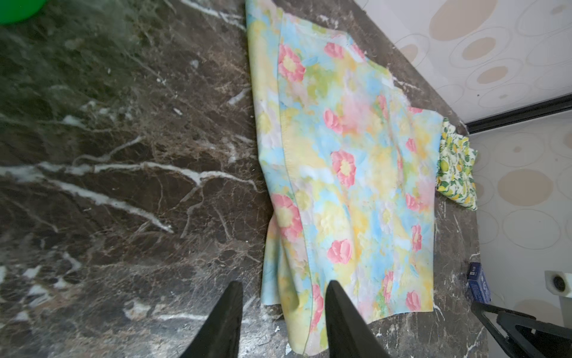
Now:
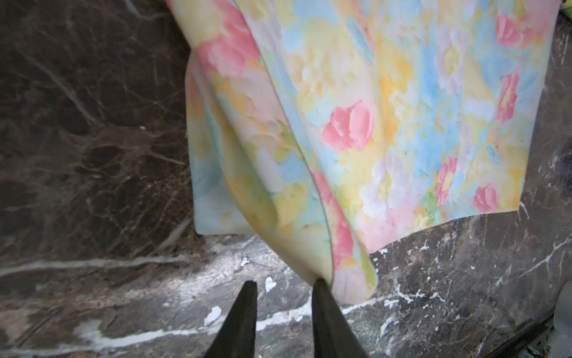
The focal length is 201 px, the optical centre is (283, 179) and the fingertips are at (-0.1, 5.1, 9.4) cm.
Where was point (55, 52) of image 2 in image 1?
[224, 205]
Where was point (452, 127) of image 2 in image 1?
[389, 253]
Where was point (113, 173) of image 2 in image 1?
[229, 264]
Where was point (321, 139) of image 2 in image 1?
[326, 255]
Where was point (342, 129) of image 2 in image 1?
[336, 251]
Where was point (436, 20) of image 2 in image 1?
[378, 198]
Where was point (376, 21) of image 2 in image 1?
[352, 201]
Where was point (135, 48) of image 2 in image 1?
[252, 204]
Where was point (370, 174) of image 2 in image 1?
[349, 278]
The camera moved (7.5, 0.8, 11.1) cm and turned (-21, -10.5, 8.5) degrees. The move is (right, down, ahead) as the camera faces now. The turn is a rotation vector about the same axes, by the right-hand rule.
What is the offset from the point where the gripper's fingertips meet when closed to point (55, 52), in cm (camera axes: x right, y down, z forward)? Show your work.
In image 1: (224, 205)
Lens distortion: small
Corrected for the turn = (224, 205) rotated by (21, 10.5, -8.5) degrees = (261, 136)
Disparity in x = 261 − 55 = 206 px
Pixels from centre = 261 − 283 = -22 px
Depth = (focal length × move right − pixels from centre × move ahead) ÷ disparity = (201 × 7.5 − (-22) × 11.1) ÷ 206 = (1507.5 − (-244.2)) ÷ 206 = 1751.7 ÷ 206 = 8.5 cm
Right of the camera ≈ -9.7 cm
Down from the camera ≈ -5.0 cm
From the fingertips = (right, down, depth) − fingertips = (-9.7, -5.0, 8.5) − (-0.1, 5.1, 9.4) = (-9.6, -10.1, -0.9) cm
Between the fingers? no
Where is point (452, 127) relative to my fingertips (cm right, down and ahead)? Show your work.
In image 1: (389, 253)
Lens distortion: small, but non-square pixels can throw off triangulation
Depth ≈ 17.4 cm
Right of the camera ≈ 14.7 cm
Down from the camera ≈ -4.2 cm
From the fingertips = (right, down, depth) − fingertips = (14.7, -4.2, 17.4) − (-0.1, 5.1, 9.4) = (14.8, -9.3, 8.0) cm
Between the fingers? no
